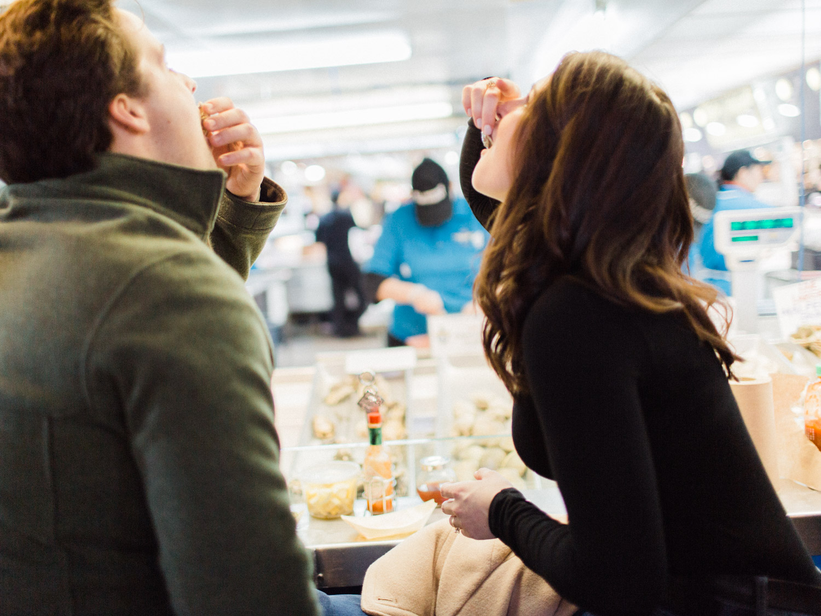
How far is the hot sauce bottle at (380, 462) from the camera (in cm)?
158.4
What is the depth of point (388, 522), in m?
1.472
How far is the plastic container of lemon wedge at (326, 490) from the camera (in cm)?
159.5
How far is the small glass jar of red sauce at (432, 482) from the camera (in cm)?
165.2
